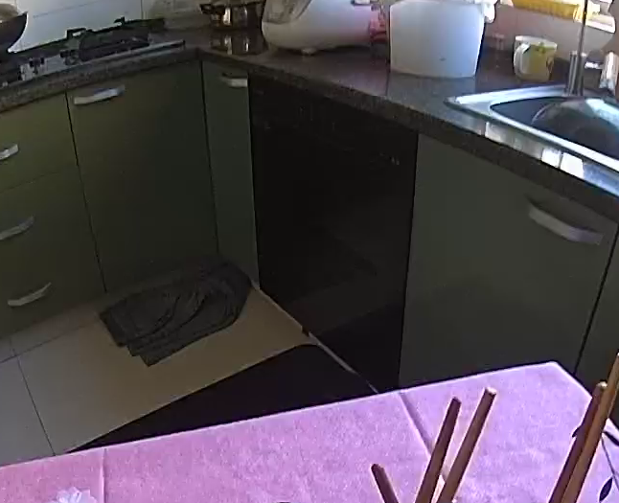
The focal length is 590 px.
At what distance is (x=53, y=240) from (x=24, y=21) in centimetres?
66.6

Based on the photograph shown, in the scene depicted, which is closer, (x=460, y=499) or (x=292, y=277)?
(x=460, y=499)

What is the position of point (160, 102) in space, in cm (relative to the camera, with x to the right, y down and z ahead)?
(-42.8, -44.0, 163.5)

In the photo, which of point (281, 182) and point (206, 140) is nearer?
point (281, 182)

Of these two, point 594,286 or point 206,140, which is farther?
point 206,140

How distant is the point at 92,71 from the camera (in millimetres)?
1474

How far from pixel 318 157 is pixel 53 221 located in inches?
32.04

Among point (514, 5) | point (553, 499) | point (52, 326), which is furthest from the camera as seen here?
point (52, 326)

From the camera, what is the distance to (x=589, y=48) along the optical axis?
46.33 inches

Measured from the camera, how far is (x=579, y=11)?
119.0 cm

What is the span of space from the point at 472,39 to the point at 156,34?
3.669 ft

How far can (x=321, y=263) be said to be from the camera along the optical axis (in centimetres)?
144.1

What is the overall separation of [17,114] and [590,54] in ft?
4.559

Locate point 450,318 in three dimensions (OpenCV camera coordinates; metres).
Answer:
(0.265, 0.122, 1.081)

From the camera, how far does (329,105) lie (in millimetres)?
1203

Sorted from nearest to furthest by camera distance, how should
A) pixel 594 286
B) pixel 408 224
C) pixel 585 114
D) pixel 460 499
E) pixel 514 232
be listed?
1. pixel 460 499
2. pixel 594 286
3. pixel 514 232
4. pixel 585 114
5. pixel 408 224

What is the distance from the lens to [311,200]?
137.8cm

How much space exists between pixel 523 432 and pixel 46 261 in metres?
1.519

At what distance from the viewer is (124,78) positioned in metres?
1.540

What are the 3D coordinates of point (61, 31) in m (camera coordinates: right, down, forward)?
(-0.863, -0.807, 1.847)

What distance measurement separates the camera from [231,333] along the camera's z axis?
5.735 feet

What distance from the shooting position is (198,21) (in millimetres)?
1913

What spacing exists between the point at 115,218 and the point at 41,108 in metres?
0.423
